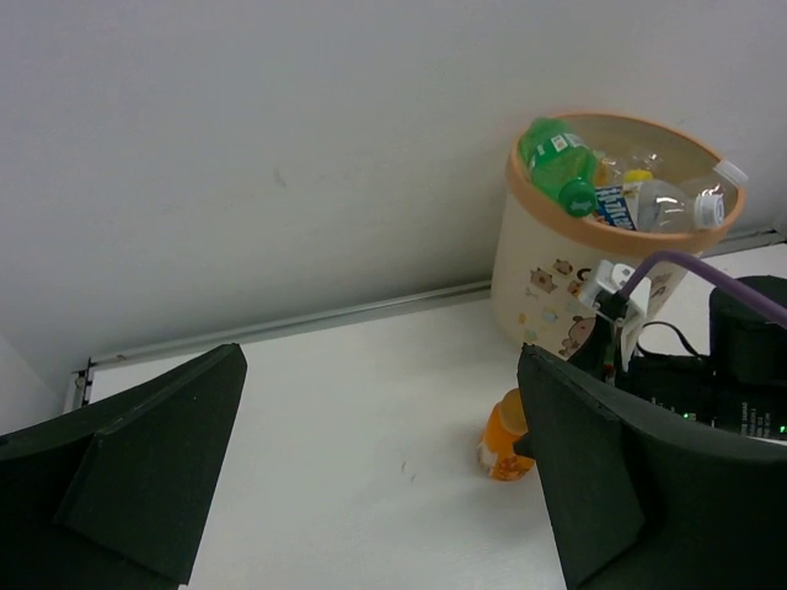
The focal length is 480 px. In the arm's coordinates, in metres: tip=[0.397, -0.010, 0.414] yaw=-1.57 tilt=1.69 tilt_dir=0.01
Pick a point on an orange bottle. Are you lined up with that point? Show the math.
Orange bottle: at (503, 446)
Spot straight below the gripper: below the picture
Error right in the picture ≈ 0.116 m
Error up in the picture ≈ 0.153 m
Picture right, in the arm's axes = (cos(yaw), sin(yaw)) = (cos(-1.57), sin(-1.57)) = (0.001, -1.000)
Picture up, in the arm's axes = (-sin(yaw), cos(yaw)) = (1.000, 0.001)
Move = error right × picture right + error up × picture up = 0.116 × (0.001, -1.000) + 0.153 × (1.000, 0.001) = (0.153, -0.116) m
New position = tip + move = (0.397, -0.010) + (0.153, -0.116) = (0.550, -0.126) m
Length of the move = √(0.153² + (-0.116)²) = 0.192 m
Lined up (within 0.02 m)? 0.192 ≥ 0.02, so no
